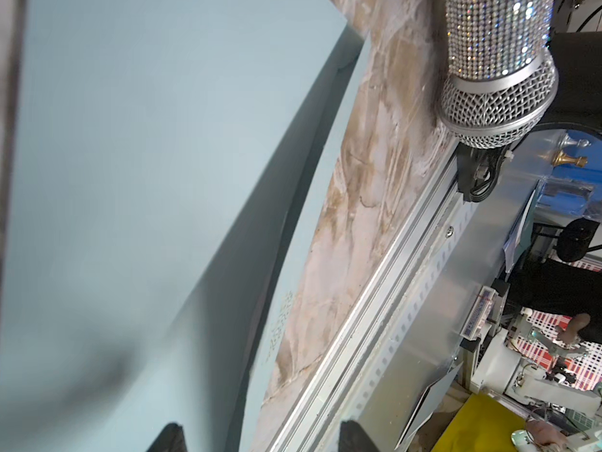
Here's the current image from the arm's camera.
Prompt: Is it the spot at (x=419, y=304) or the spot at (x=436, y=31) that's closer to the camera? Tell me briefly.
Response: the spot at (x=436, y=31)

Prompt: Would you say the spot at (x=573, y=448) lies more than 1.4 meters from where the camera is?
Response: no

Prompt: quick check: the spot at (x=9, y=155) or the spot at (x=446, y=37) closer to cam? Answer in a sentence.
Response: The spot at (x=9, y=155) is closer.

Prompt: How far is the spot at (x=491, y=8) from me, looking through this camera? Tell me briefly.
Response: 0.149 meters.

